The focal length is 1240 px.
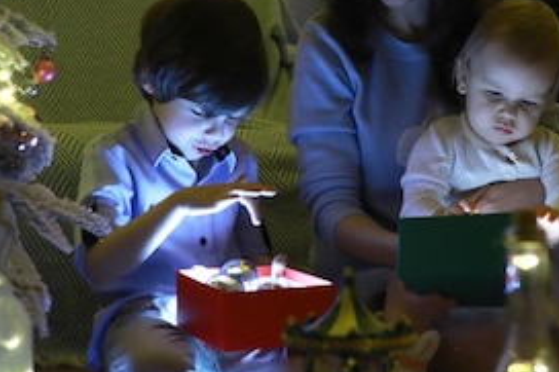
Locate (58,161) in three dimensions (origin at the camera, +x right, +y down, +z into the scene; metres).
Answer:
(-0.39, -0.04, 2.20)

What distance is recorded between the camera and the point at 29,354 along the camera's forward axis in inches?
51.8

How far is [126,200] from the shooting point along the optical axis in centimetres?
179

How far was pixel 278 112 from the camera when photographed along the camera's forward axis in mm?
2890

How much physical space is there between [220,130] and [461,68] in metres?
0.40

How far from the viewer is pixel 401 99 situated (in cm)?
202

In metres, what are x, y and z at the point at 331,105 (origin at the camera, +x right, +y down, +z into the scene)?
(0.09, -0.13, 2.01)

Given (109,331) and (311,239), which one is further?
(311,239)

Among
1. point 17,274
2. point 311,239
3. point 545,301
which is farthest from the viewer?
point 311,239

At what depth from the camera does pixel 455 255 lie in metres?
1.65

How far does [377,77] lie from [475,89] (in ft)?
0.79

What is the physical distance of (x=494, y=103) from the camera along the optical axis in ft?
5.93

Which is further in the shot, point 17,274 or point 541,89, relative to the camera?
point 541,89

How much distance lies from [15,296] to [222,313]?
0.30 m

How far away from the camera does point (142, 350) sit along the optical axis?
1.67 metres

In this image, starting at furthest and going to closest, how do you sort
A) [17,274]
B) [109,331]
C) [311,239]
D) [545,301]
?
[311,239] → [109,331] → [17,274] → [545,301]

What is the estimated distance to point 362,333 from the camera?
4.20ft

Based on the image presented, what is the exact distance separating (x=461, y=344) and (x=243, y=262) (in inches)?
13.4

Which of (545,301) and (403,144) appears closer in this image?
(545,301)

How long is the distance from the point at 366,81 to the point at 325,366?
784 mm

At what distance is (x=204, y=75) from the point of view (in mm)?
1666

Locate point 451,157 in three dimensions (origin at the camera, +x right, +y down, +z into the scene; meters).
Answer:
(0.26, -0.04, 1.86)

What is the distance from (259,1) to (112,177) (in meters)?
1.40
